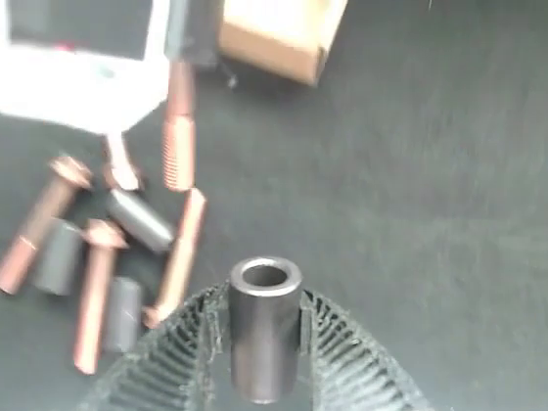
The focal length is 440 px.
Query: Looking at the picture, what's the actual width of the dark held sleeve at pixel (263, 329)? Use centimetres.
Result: 1.9 centimetres
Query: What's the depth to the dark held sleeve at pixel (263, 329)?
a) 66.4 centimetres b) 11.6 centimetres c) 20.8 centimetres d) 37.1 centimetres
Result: b)
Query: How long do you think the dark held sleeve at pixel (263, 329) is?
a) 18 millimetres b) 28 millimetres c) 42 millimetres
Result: c)
